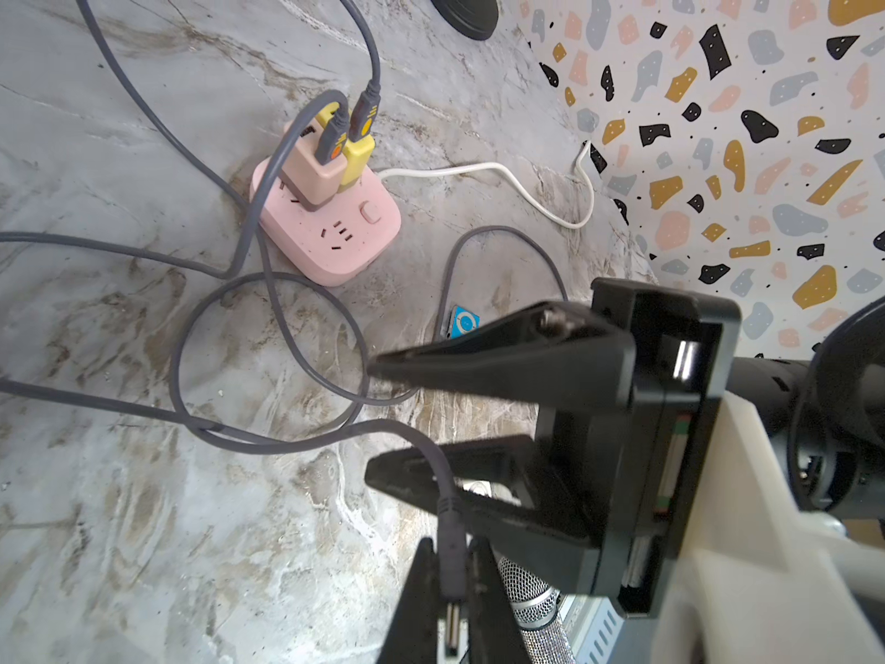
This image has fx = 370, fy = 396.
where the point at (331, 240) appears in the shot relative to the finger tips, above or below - Above.
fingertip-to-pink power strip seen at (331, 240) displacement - Left by 9.0 cm / up by 2.6 cm / forward by 22.7 cm.
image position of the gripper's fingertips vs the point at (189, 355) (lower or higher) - Lower.
